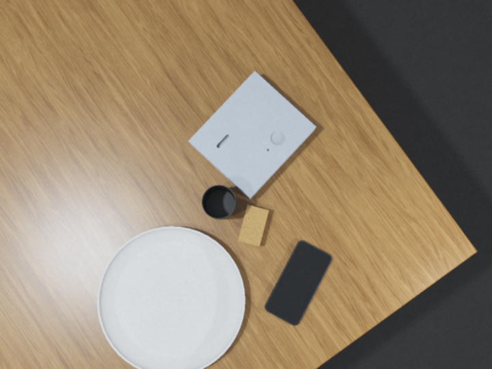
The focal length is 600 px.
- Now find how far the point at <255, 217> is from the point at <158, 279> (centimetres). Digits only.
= 21.2
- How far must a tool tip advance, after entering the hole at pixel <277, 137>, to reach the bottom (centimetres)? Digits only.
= 0.4
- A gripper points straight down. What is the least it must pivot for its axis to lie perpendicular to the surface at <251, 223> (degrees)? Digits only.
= 0
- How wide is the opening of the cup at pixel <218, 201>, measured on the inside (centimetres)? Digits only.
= 5.7
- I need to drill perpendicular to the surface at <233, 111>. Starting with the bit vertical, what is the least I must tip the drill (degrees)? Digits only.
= 0
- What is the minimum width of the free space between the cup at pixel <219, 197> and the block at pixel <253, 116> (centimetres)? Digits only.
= 1.4
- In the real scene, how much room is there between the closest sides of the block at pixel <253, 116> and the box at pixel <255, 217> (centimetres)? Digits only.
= 1.1
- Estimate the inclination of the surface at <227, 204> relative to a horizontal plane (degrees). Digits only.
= 0
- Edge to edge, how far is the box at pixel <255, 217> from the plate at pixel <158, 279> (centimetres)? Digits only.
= 2.8
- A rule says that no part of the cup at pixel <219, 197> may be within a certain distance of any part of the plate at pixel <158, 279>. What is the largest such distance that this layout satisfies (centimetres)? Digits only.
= 3.3
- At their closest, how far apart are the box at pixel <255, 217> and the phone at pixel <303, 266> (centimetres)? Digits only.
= 5.9
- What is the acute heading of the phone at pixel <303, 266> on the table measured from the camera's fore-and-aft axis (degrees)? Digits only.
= 28
